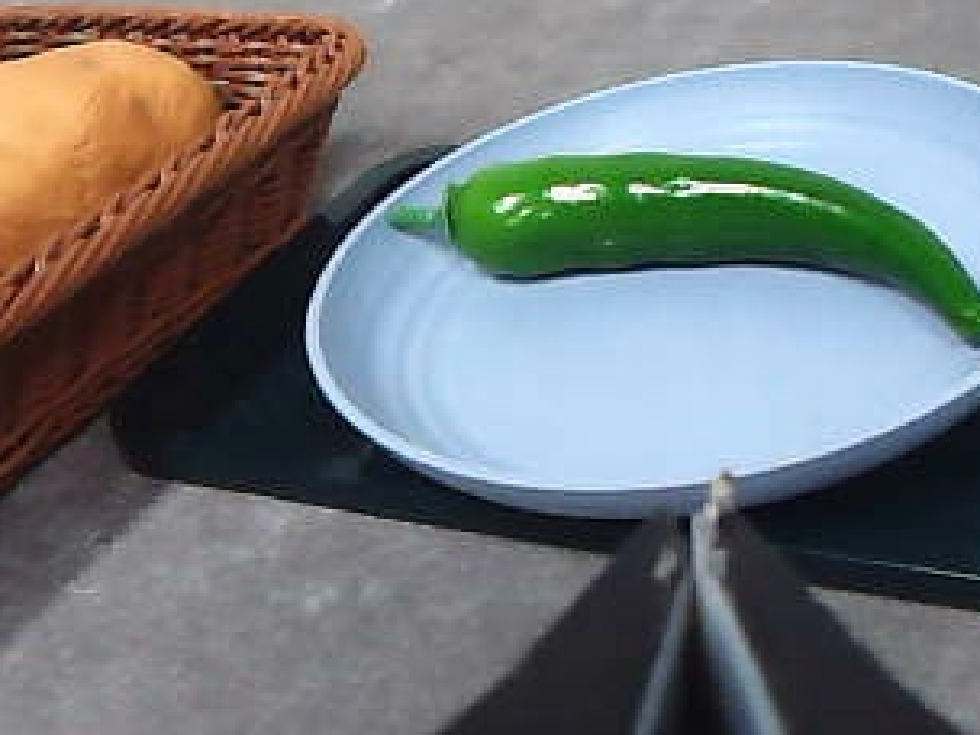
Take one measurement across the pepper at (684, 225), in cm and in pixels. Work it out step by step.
Real span ≈ 14.2 cm
Edge pixels: (447, 191), (960, 265)
Span in pixels = √((960 − 447)² + (265 − 191)²) = 518 px
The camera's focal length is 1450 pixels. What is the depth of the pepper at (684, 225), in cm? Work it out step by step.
Depth = focal length × real span / span in pixels = 1450 × 14.2 / 518 = 39.7 cm
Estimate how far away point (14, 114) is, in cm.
40.6
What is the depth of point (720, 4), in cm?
57.6
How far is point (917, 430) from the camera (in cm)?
29.7
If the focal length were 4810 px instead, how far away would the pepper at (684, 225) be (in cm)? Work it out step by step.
Depth = focal length × real span / span in pixels = 4810 × 14.2 / 518 = 131.9 cm
